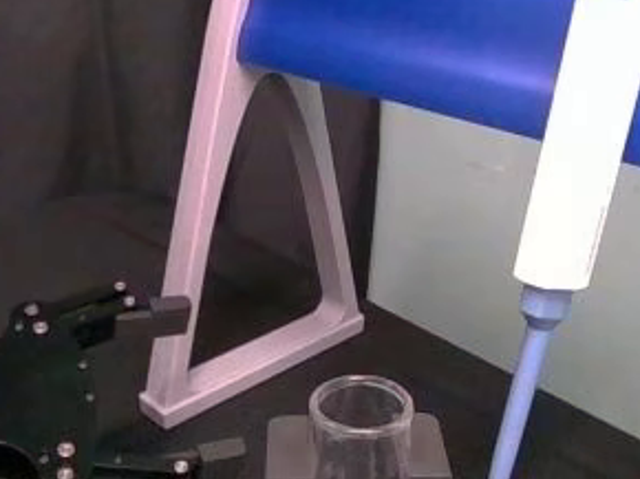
Q1. does the spot at pixel (374, 206) sit further than 100 inches away from the lens
Yes or no?
A1. no

Q2. Work out whether the spot at pixel (632, 316) or the spot at pixel (431, 49) is the more distant one. Answer in a sentence.
A2. Checking the spot at pixel (632, 316) against the spot at pixel (431, 49), the farther from the camera turns out to be the spot at pixel (632, 316).

Q3. Give me the depth of the spot at pixel (9, 182). Answer in a sentence.
A3. From the viewpoint of this photo, the spot at pixel (9, 182) is 31.1 inches away.

Q4. Please compute the straight-line distance between the spot at pixel (5, 109) and the spot at pixel (168, 226). Answer in a sentence.
A4. The spot at pixel (5, 109) and the spot at pixel (168, 226) are 7.1 inches apart.

Q5. Tell me how far it is between the spot at pixel (374, 206) and the spot at pixel (9, 182). Answer in a sentence.
A5. The distance separating the spot at pixel (374, 206) and the spot at pixel (9, 182) is roughly 17.5 inches.

Q6. Can you estimate how far the spot at pixel (431, 49) is from the spot at pixel (636, 263)? Answer in a sentence.
A6. The spot at pixel (636, 263) and the spot at pixel (431, 49) sit about 20.6 inches from each other.

Q7. Depth reading at the spot at pixel (168, 226)? Answer in a sentence.
A7. Judging by eye, the spot at pixel (168, 226) is 30.5 inches from the camera.

